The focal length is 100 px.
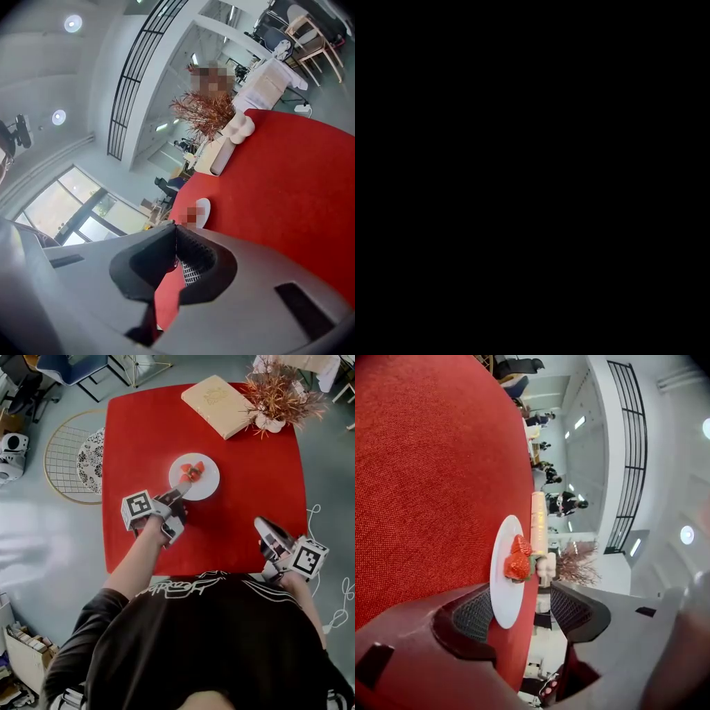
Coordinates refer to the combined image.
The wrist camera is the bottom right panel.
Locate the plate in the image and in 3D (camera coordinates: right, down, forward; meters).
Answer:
(504,583), at (-0.035, 0.067, 0.124)

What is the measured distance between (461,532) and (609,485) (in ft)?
10.613

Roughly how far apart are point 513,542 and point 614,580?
3859 mm

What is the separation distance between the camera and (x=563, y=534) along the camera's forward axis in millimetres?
3609

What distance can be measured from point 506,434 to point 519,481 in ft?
0.319

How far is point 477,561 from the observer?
3.37 inches

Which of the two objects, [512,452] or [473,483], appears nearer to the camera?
[473,483]

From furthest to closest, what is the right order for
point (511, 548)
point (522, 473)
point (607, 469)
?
point (607, 469) > point (522, 473) > point (511, 548)

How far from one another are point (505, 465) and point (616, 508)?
137.35 inches

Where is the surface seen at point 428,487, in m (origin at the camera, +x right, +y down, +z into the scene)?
(-0.059, -0.026, 0.041)

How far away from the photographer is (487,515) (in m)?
0.103

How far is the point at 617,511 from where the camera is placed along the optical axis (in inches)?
106.68

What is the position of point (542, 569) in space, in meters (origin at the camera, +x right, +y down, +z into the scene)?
(0.039, 0.150, 0.413)

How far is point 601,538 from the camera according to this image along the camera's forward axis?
3.245m

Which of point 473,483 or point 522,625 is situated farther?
point 522,625

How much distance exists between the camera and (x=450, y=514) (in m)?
0.059

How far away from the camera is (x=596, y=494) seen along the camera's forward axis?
308.8 centimetres

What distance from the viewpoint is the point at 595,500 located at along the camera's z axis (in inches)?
125.05
